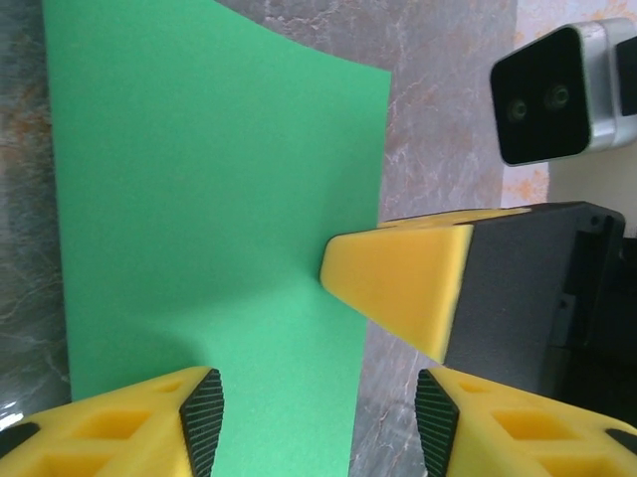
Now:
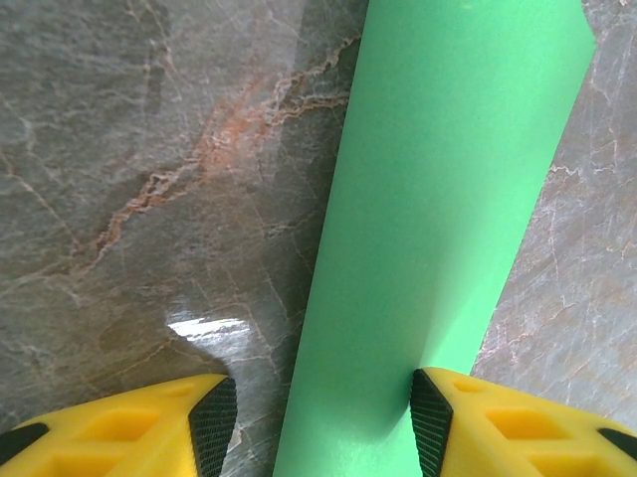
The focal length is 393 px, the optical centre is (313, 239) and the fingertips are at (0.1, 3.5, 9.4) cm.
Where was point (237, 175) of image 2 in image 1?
[30, 168]
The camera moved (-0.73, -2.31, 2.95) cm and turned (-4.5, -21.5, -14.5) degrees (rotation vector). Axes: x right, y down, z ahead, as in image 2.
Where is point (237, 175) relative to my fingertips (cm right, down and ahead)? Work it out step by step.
Match in image 1: (30, 168)
Lens distortion: small
Corrected for the turn = (30, 168) rotated by (4.5, 21.5, 14.5) degrees = (234, 107)
Disparity in y = 107 - 175 = -68 px
Pixels from centre = 107 - 239 = -132 px
Depth = (focal length × move down - pixels from centre × move ahead) / disparity = (393 × (-2.31) - (-132) × 2.95) / (-68) = (-907.83 - (-389.4)) / (-68) = -518.43 / (-68) = 7.6 cm
Right of the camera = (x - centre x) × depth / focal length = (237 - 313) × 7.6 / 393 = -1.5 cm
Down from the camera = (y - centre y) × depth / focal length = (175 - 239) × 7.6 / 393 = -1.2 cm
From the fingertips = (right, down, depth) - fingertips = (-1.5, -1.2, 7.6) - (0.1, 3.5, 9.4) = (-1.6, -4.7, -1.8) cm
Between the fingers? no
